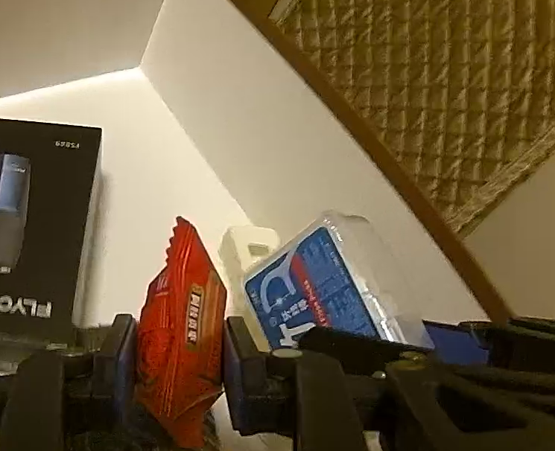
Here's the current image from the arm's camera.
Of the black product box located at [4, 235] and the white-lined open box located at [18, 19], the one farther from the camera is the white-lined open box.
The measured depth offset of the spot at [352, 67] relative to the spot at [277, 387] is 0.642m.
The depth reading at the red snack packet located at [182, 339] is 0.132m.
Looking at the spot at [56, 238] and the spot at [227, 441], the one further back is the spot at [227, 441].
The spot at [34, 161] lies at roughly 0.251m from the camera.
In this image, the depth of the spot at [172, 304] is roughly 0.136m.
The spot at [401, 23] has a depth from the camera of 0.684m.
